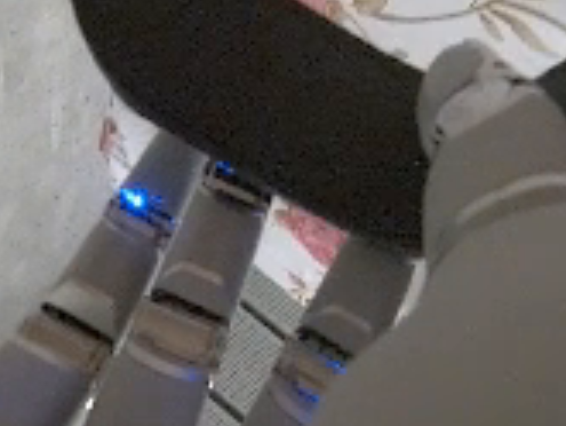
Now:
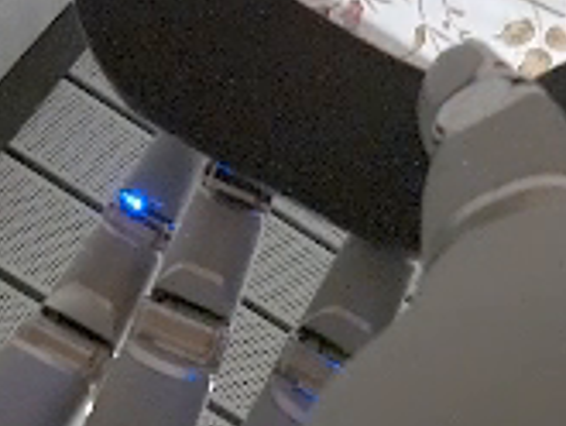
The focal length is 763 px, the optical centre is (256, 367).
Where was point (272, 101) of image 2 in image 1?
moved
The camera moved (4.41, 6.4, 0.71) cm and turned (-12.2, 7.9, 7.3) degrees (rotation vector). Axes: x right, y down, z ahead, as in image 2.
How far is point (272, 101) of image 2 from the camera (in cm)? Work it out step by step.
Same point in image 1: it moved, so can't triangulate
Depth ≈ 14.2 cm
